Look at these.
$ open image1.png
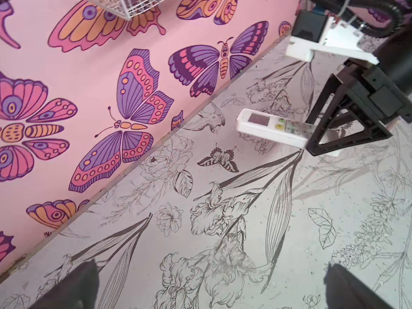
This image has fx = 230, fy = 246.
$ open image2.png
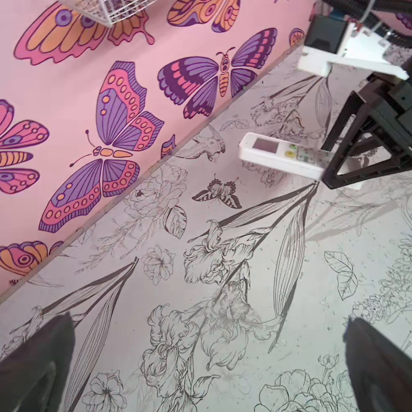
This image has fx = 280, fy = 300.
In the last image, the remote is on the right.
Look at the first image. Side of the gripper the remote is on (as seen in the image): right
